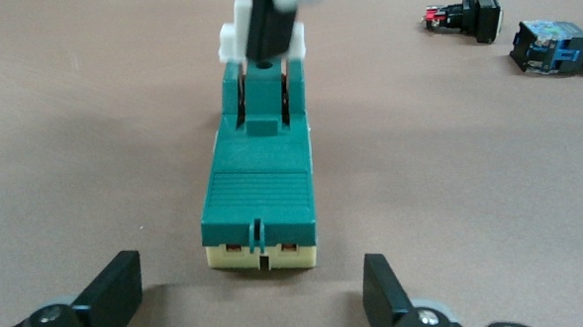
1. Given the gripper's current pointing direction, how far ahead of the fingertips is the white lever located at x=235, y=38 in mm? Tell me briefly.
Approximately 39 mm.
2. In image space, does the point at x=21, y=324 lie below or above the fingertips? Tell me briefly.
In the photo, the point at x=21, y=324 is below the fingertips.
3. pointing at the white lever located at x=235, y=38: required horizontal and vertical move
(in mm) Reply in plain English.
11 mm to the left and 106 mm up in the end effector's frame.
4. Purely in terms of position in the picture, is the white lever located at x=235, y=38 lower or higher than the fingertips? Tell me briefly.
The white lever located at x=235, y=38 is higher in the picture.
